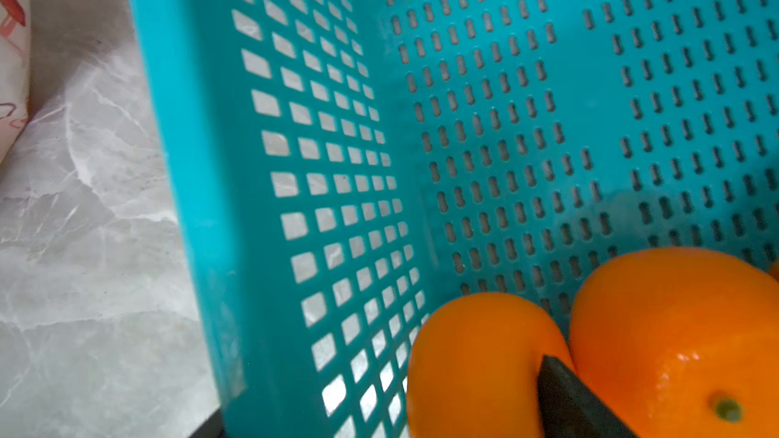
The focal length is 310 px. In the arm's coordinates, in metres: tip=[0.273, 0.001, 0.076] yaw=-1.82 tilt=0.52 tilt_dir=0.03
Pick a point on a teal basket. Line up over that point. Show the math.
Teal basket: at (453, 108)
Spot straight below the gripper: (412, 375)
Gap right in the image ≈ 0.011 m
Gap up in the image ≈ 0.097 m
Image right, in the arm's axes = (cos(yaw), sin(yaw)) = (cos(-1.82), sin(-1.82)) = (-0.247, -0.969)
Image up, in the arm's axes = (-sin(yaw), cos(yaw)) = (0.969, -0.247)
Move = gap right * image right + gap up * image up = 0.011 * (-0.247, -0.969) + 0.097 * (0.969, -0.247) = (0.091, -0.035) m
New position = tip + move = (0.273, 0.001) + (0.091, -0.035) = (0.364, -0.034) m
Distance to move = sqrt(0.091^2 + (-0.035)^2) = 0.097 m
Lined up before the move (within 0.02 m)? 0.097 >= 0.02, so no
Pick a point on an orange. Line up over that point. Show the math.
Orange: at (702, 353)
Spot straight below the gripper: (412, 375)
Gap right in the image ≈ 0.078 m
Gap up in the image ≈ 0.013 m
Image right, in the arm's axes = (cos(yaw), sin(yaw)) = (cos(-1.82), sin(-1.82)) = (-0.247, -0.969)
Image up, in the arm's axes = (-sin(yaw), cos(yaw)) = (0.969, -0.247)
Move = gap right * image right + gap up * image up = 0.078 * (-0.247, -0.969) + 0.013 * (0.969, -0.247) = (-0.007, -0.079) m
New position = tip + move = (0.273, 0.001) + (-0.007, -0.079) = (0.266, -0.078) m
Distance to move = sqrt((-0.007)^2 + (-0.079)^2) = 0.079 m
Lined up before the move (within 0.02 m)? 0.079 >= 0.02, so no
